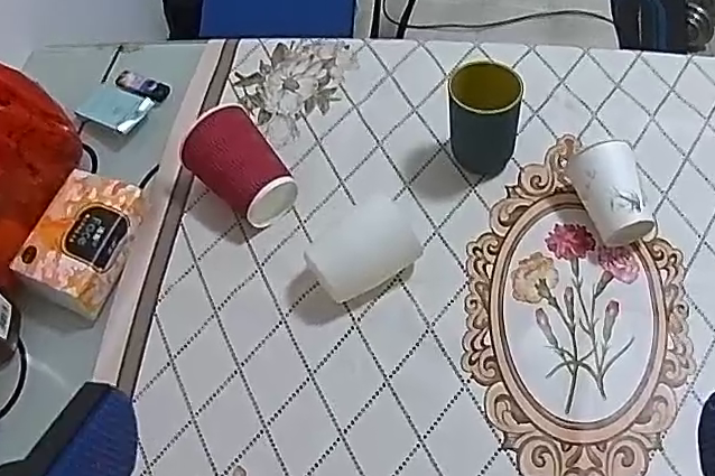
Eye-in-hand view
Suppose the red paper cup @ x=224, y=149 leans over sideways onto the printed white cup @ x=604, y=175. Which side of the red paper cup @ x=224, y=149 should be propped, left or right, camera's view?
A. right
B. left
-> A
To stack the red paper cup @ x=224, y=149 on top of the printed white cup @ x=604, y=175, which way across the picture must the red paper cup @ x=224, y=149 be moved, right or left?
A. left
B. right
-> B
